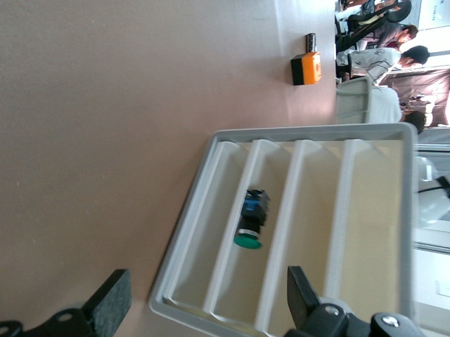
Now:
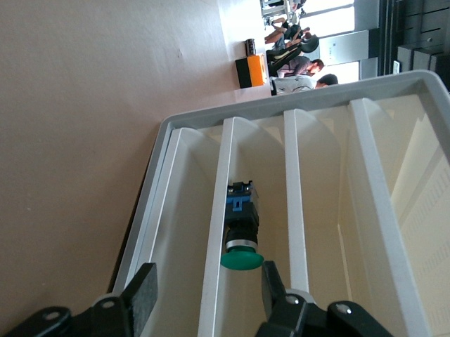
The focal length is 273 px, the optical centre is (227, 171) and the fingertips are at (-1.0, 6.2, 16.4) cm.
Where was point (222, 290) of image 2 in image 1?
[231, 258]
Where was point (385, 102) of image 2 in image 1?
[376, 142]
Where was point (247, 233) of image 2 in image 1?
[253, 226]
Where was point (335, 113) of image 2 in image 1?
[339, 144]
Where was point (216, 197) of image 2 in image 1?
[237, 198]
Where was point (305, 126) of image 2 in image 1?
[312, 152]
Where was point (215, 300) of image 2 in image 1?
[224, 263]
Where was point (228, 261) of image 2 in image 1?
[237, 241]
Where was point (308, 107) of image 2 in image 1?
[316, 138]
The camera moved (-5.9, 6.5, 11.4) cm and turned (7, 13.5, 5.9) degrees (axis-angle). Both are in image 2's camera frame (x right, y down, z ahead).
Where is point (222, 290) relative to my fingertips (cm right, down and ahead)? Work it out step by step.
In image 1: (231, 258)
Lens distortion: small
Without the rotation = (231, 258) rotated by (-7, -13.5, -5.9) degrees = (176, 301)
Shift in x = 176 - 222 = -46 px
Pixels from centre = 176 - 227 = -51 px
Depth = (focal length * move right - pixels from centre * move ahead) / shift = (273 * (-5.9) - (-51) * 11.4) / (-46) = (-1610.7 - (-581.4)) / (-46) = -1029.3 / (-46) = 22.4 cm
Right of the camera = (x - centre x) * depth / focal length = (222 - 227) * 22.4 / 273 = -0.4 cm
Down from the camera = (y - centre y) * depth / focal length = (290 - 171) * 22.4 / 273 = 9.8 cm
From the fingertips = (right, down, depth) - fingertips = (-0.4, 9.8, 22.4) - (-1.0, 6.2, 16.4) = (0.6, 3.6, 6.0) cm
Between the fingers? no
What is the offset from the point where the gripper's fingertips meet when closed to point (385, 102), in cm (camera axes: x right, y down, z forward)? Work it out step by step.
In image 1: (376, 142)
Lens distortion: small
Without the rotation = (376, 142) rotated by (-7, -13.5, -5.9) degrees = (298, 166)
Shift in x = 298 - 385 = -87 px
Pixels from centre = 298 - 227 = 71 px
Depth = (focal length * move right - pixels from centre * move ahead) / shift = (273 * (-5.9) - 71 * 11.4) / (-87) = (-1610.7 - 809.4) / (-87) = -2420.1 / (-87) = 27.8 cm
Right of the camera: about 16.3 cm
Down from the camera: about -7.2 cm
From the fingertips = (right, down, depth) - fingertips = (16.3, -7.2, 27.8) - (-1.0, 6.2, 16.4) = (17.3, -13.4, 11.4) cm
Between the fingers? no
